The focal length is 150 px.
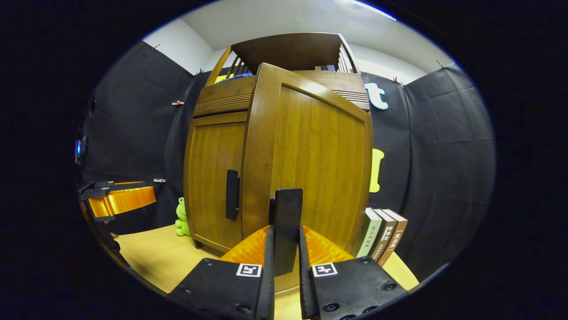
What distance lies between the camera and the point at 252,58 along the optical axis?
612 millimetres

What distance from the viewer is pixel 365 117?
0.910 ft

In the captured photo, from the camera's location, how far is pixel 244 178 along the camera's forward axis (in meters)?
0.15

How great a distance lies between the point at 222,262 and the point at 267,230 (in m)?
0.07

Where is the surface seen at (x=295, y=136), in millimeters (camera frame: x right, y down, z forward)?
(14, -41, 188)

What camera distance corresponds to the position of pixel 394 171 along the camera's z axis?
0.79 m

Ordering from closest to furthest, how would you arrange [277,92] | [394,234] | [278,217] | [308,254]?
[308,254] < [278,217] < [277,92] < [394,234]

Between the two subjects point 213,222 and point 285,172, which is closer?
point 285,172

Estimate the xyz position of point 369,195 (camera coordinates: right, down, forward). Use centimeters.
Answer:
(58.4, 25.3, 83.2)

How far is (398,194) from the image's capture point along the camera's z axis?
0.77m

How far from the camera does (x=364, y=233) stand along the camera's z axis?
1.276 ft

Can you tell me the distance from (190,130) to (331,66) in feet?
2.39

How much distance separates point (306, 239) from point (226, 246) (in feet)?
1.37

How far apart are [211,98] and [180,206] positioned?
55.7 cm

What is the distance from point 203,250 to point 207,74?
1.40 meters

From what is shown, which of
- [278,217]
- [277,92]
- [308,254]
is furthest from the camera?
[277,92]

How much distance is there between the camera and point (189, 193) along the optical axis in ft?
1.30

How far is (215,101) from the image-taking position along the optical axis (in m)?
0.39

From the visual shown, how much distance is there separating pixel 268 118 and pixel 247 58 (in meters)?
0.83

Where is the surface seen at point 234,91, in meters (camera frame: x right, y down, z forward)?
(-0.160, -0.258, 0.379)

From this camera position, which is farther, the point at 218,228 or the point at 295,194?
the point at 218,228

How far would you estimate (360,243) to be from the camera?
1.290 feet

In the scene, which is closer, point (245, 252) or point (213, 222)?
point (245, 252)
